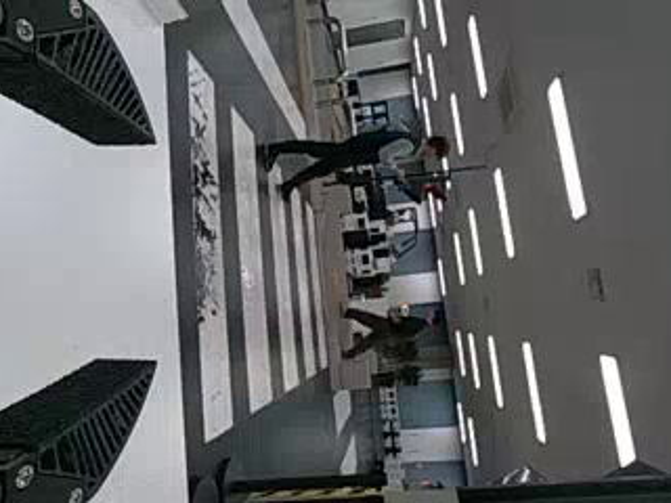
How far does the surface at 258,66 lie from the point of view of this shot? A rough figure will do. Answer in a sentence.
The camera depth at the surface at 258,66 is 4.4 m.

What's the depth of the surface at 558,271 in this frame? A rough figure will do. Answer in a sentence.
Looking through the camera, the surface at 558,271 is about 4.7 m away.

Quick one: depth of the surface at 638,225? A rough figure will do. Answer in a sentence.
The surface at 638,225 sits 3.1 m from the camera.

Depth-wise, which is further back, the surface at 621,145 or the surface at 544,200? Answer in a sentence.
Of the surface at 621,145 and the surface at 544,200, the one farther from the camera is the surface at 544,200.

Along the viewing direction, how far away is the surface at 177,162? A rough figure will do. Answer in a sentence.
The surface at 177,162 appears at a camera distance of 2.4 m.

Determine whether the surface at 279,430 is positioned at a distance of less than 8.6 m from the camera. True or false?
true

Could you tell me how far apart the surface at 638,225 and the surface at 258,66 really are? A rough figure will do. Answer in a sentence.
The distance from the surface at 638,225 to the surface at 258,66 is 3.5 m.

